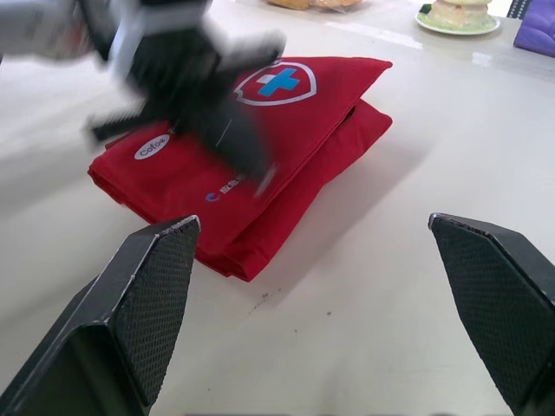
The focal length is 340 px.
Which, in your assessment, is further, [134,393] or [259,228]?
[259,228]

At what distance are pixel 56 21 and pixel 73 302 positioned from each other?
0.275m

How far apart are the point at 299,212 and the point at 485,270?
141 millimetres

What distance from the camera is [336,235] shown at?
22.8 centimetres

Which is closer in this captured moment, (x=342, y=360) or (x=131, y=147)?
(x=342, y=360)

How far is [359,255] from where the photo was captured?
0.703 feet

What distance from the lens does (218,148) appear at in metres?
0.173

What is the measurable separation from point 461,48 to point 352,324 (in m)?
0.444

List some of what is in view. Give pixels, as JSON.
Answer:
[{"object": "pouch", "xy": [286, 130]}]

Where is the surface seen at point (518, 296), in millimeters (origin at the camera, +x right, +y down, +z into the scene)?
(47, 17, 65)

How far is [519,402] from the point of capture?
6.6cm

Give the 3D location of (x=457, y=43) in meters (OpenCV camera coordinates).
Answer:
(0.250, -0.230, 0.468)

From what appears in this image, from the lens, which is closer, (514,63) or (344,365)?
(344,365)

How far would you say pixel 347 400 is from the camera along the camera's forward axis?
15.5cm

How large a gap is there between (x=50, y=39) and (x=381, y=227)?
29.0 cm

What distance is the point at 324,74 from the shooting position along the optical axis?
9.81 inches

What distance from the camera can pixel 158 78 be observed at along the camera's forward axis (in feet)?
0.608

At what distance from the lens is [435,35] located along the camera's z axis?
1.620 feet
